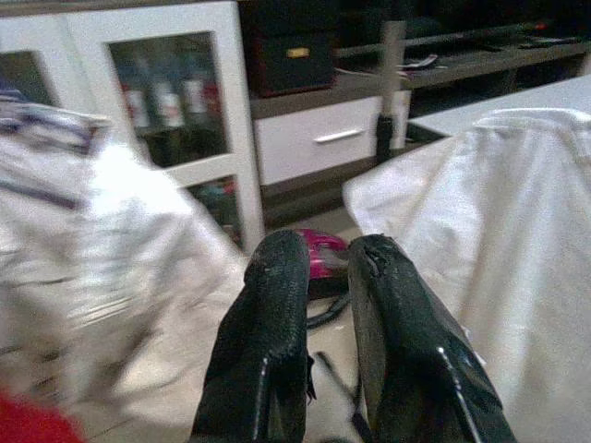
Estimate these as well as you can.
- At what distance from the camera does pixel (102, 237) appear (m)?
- 0.266 m
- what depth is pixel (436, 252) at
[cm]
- 38.5 cm
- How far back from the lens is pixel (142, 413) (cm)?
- 41.2 cm
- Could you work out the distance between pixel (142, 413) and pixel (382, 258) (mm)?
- 434 mm
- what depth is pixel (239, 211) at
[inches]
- 42.1 in
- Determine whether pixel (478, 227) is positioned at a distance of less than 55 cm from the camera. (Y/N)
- Y
